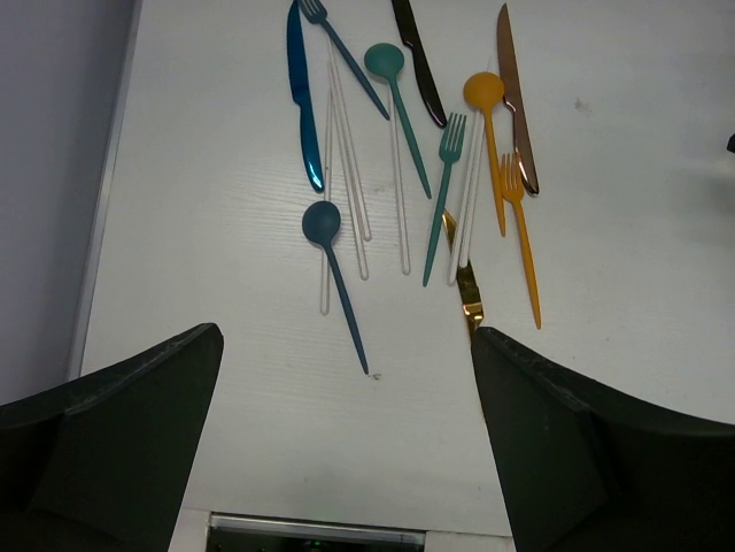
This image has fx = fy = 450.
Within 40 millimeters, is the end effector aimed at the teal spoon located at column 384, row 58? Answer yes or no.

no

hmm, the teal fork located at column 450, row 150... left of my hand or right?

right

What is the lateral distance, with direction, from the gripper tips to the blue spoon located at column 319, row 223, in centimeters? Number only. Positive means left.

3.7

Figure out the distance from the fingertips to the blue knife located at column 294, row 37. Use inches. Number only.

16.8

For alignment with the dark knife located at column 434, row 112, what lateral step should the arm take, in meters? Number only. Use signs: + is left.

-0.078

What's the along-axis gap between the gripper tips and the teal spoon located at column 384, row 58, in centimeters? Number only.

39.3

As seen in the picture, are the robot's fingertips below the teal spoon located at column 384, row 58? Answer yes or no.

yes

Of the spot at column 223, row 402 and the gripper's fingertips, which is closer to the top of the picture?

the gripper's fingertips

